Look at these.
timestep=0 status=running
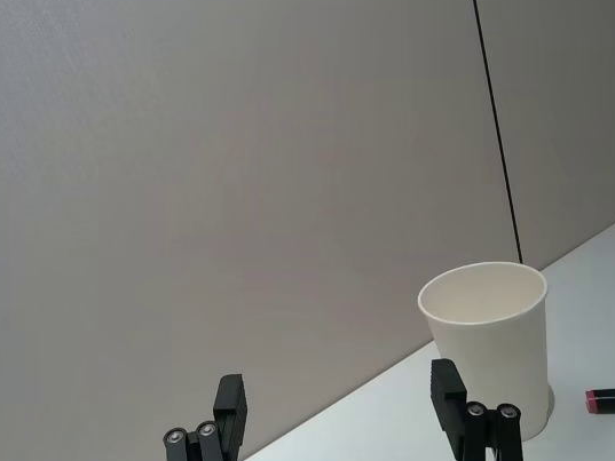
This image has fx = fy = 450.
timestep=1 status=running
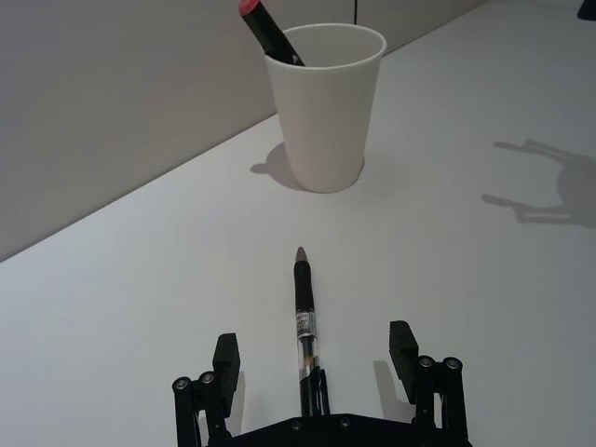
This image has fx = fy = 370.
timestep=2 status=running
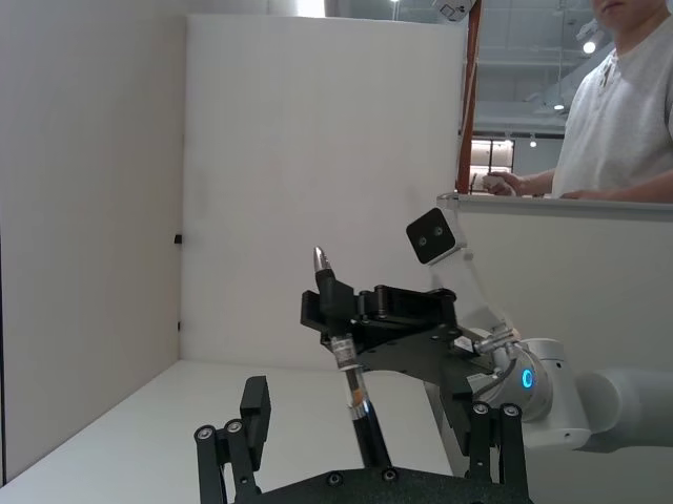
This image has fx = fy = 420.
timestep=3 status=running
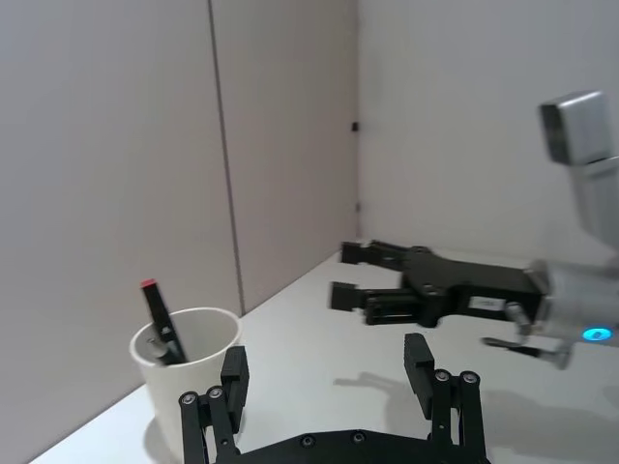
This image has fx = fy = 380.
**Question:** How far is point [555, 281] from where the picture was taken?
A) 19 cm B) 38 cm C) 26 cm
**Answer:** C)

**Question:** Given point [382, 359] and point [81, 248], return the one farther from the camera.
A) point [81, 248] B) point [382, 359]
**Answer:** B)

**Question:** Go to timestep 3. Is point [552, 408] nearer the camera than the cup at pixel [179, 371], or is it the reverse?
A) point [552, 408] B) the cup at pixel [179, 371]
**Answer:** B)

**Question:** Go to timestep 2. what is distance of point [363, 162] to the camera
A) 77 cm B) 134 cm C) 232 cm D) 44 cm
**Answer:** A)

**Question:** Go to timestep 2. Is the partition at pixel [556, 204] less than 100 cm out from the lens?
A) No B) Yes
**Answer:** B)

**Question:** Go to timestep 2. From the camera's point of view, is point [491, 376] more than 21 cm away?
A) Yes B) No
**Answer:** A)

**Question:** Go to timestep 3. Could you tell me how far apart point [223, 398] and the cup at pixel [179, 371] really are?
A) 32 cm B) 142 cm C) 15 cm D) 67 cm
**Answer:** C)

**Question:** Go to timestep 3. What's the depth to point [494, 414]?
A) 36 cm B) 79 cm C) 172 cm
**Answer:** A)

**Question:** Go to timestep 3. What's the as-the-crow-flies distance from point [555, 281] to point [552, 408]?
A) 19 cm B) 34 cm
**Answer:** A)

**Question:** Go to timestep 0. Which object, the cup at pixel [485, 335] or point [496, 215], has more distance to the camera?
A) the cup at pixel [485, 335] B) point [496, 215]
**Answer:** B)

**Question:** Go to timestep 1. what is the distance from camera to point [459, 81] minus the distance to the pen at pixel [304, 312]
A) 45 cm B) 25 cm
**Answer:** B)

